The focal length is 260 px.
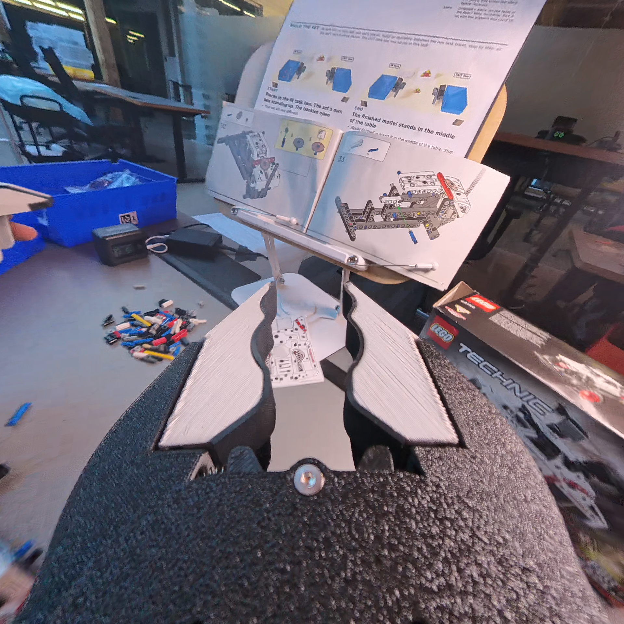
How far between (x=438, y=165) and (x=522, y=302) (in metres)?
1.846

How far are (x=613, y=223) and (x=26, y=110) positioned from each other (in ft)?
12.822

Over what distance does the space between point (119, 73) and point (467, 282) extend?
6190mm

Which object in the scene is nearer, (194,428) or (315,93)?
(194,428)

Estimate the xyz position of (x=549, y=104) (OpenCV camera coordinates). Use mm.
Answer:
(2215, -1933, 2442)

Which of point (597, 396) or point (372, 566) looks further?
point (597, 396)

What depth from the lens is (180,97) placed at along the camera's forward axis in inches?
196.43

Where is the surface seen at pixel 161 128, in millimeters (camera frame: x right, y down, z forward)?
(-2223, -2713, 3872)

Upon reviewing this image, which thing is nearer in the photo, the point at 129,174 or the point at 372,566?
the point at 372,566

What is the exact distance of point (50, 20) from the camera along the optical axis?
3826 millimetres

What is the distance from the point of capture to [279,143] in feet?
1.125

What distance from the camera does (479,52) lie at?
10.16 inches

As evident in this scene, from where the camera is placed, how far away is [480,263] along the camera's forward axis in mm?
2657

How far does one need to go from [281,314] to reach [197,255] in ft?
0.881

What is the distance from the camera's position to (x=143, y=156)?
335.1cm

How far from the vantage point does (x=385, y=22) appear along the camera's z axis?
0.293m

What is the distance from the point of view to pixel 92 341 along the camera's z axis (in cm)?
35.9
